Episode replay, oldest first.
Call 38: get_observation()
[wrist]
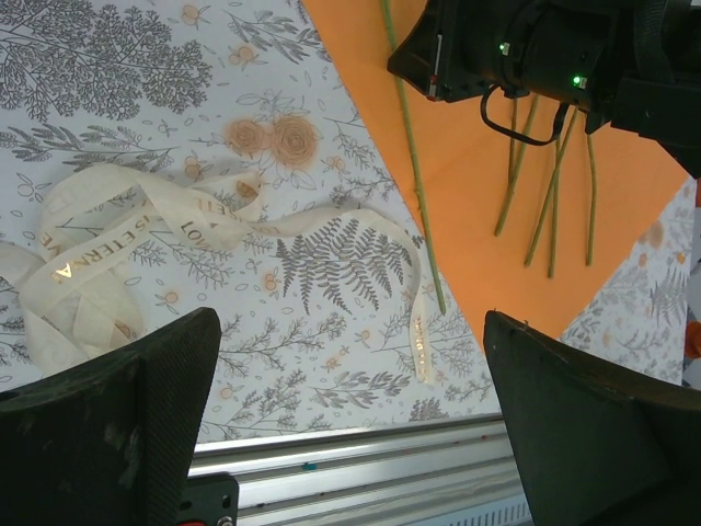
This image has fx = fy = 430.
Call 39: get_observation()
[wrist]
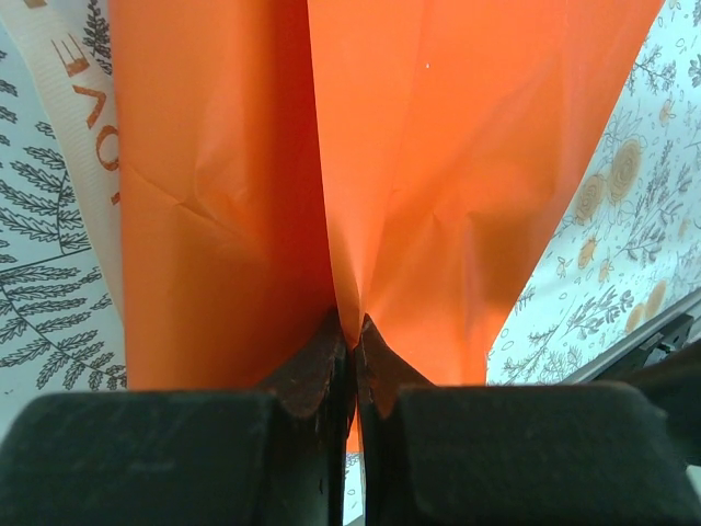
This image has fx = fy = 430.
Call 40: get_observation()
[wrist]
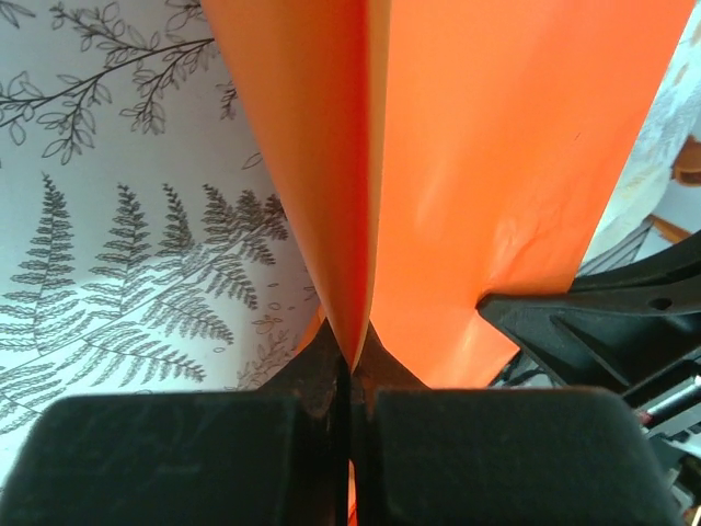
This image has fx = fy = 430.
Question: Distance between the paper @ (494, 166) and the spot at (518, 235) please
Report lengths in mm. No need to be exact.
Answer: About 44 millimetres.

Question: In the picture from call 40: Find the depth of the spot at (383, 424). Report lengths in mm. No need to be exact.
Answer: About 36 millimetres.

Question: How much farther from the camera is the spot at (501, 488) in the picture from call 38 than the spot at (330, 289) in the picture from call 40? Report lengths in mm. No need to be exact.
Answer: 400 millimetres.

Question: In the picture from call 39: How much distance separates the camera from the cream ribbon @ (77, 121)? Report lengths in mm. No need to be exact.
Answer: About 95 millimetres.

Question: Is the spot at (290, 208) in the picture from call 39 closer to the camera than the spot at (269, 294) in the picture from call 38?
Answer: Yes.

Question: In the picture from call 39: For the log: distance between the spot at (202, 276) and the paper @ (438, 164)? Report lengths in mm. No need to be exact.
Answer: About 94 millimetres.

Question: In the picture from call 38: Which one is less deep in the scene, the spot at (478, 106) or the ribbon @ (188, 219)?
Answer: The ribbon @ (188, 219).

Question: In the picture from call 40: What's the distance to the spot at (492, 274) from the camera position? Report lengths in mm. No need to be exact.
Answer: About 220 millimetres.

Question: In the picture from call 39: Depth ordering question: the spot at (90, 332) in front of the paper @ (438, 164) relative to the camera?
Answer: Yes.

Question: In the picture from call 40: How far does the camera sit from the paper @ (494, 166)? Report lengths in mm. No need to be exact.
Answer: About 187 millimetres.

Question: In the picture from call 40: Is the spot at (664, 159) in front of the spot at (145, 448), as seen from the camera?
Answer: No.

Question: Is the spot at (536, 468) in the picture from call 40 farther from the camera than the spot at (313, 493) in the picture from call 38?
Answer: No.

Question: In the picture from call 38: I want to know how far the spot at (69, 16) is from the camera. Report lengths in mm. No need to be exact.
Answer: About 288 millimetres.

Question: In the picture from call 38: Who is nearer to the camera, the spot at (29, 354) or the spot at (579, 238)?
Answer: The spot at (29, 354).

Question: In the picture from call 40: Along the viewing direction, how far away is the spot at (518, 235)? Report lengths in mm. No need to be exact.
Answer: About 213 millimetres.

